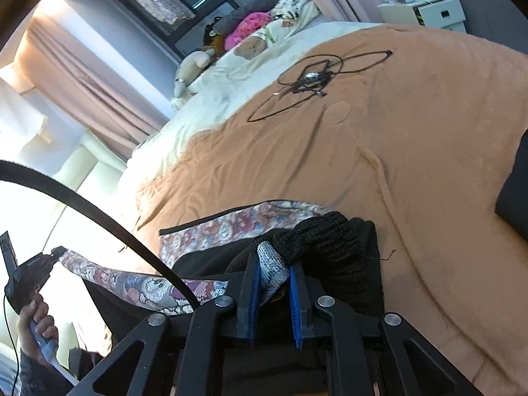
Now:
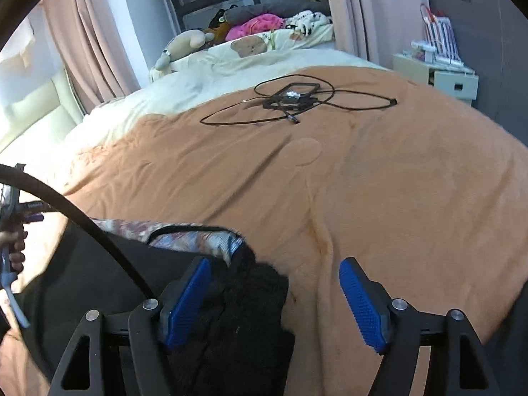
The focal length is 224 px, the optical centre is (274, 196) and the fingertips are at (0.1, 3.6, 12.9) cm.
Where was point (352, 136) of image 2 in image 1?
[367, 89]
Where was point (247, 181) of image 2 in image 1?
[308, 144]
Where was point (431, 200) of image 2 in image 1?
[437, 113]
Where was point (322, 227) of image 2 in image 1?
[369, 152]
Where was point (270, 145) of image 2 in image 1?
[314, 116]
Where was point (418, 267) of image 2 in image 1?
[441, 157]
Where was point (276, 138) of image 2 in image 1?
[315, 110]
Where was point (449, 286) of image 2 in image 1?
[466, 162]
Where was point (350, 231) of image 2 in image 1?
[388, 148]
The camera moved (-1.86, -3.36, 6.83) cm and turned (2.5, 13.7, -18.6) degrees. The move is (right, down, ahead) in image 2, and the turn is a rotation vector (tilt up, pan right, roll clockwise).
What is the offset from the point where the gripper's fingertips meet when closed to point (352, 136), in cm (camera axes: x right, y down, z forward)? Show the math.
Match in image 1: (367, 89)
Lens distortion: too large to triangulate
Estimated depth ≈ 28.4 cm
Right of the camera ≈ 10.6 cm
Down from the camera ≈ -8.2 cm
From the fingertips = (right, down, depth) - fingertips = (10.6, -8.2, 28.4) - (0.1, 3.6, 12.9) = (10.5, -11.8, 15.5) cm
Between the fingers? no
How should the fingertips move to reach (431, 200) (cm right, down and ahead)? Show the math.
Match in image 1: (437, 113)
Lens distortion: too large to triangulate
Estimated depth ≈ 17.8 cm
Right of the camera ≈ 15.2 cm
Down from the camera ≈ 0.4 cm
From the fingertips = (right, down, depth) - fingertips = (15.2, 0.4, 17.8) - (0.1, 3.6, 12.9) = (15.1, -3.2, 4.9) cm
Between the fingers? no
